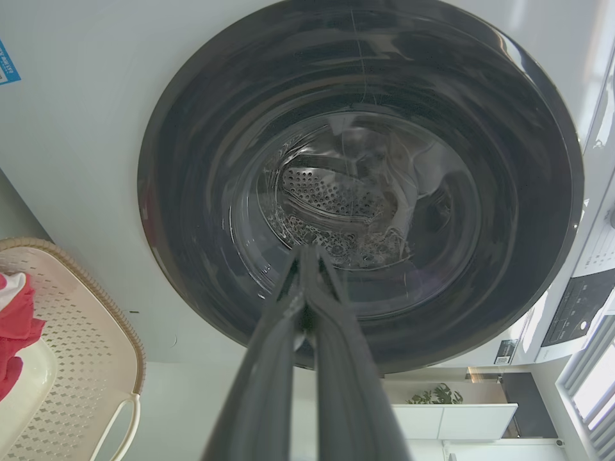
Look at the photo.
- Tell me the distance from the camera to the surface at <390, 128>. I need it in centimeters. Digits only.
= 32.6
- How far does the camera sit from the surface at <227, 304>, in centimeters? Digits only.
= 44.1
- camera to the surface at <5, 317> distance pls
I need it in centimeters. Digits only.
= 34.6
